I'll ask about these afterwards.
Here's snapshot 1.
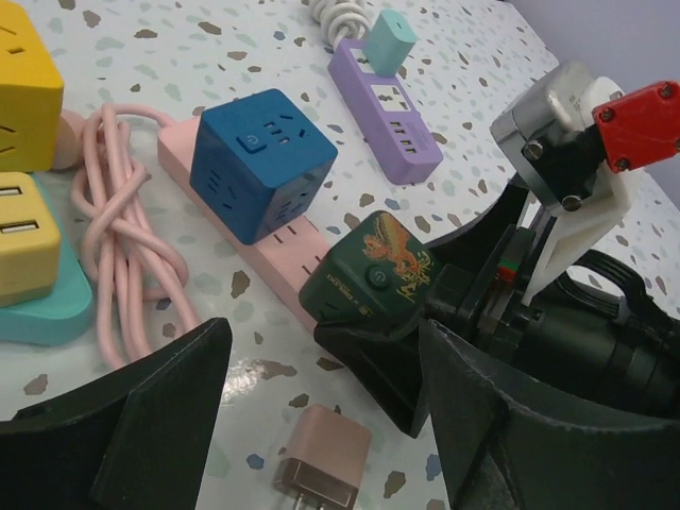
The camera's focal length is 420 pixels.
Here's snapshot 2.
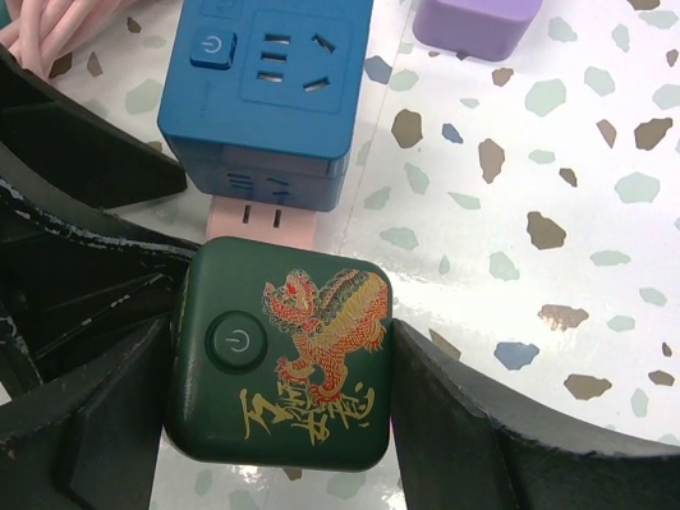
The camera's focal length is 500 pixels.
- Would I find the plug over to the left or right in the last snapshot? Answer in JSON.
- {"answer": "right"}
